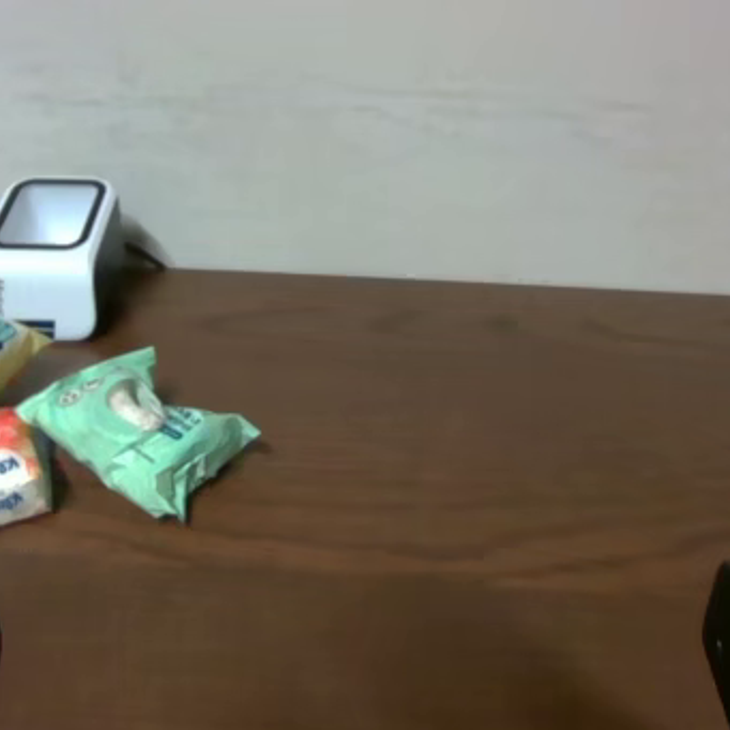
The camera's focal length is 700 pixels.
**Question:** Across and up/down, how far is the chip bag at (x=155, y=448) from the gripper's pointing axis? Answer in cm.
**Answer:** 9.2 centimeters to the left and 9.9 centimeters down

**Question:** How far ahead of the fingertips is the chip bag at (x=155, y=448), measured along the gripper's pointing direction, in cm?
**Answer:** 22.3 centimeters

